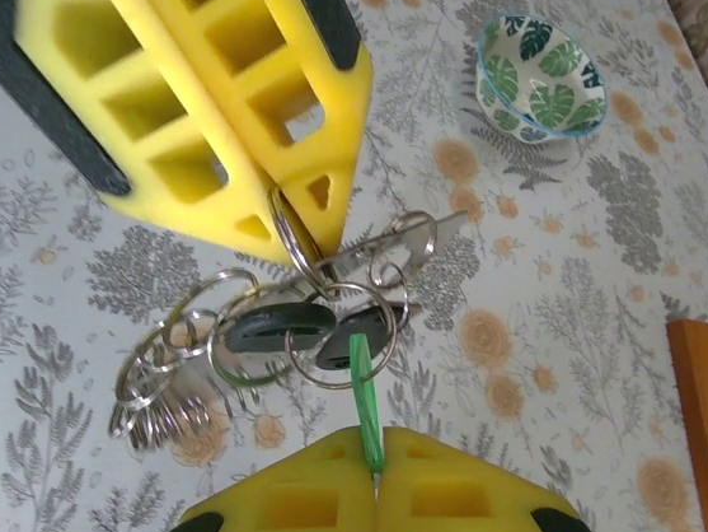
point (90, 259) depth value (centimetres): 29
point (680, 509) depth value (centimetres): 35
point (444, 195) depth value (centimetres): 39
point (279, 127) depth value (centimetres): 9
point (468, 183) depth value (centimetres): 40
